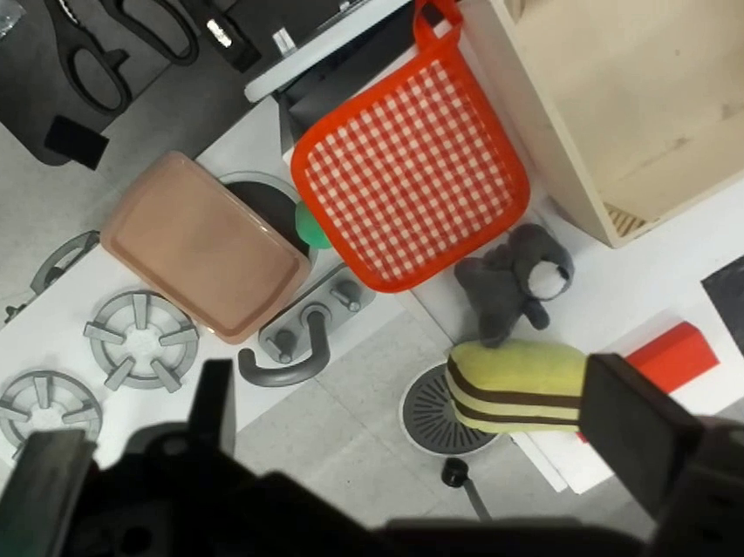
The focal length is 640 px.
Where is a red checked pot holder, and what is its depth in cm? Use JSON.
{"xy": [410, 179], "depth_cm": 34.4}
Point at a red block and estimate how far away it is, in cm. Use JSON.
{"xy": [671, 356], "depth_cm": 37.9}
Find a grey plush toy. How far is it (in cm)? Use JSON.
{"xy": [505, 282], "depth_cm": 34.4}
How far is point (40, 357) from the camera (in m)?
0.799
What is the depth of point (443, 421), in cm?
133.7
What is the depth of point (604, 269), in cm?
37.2
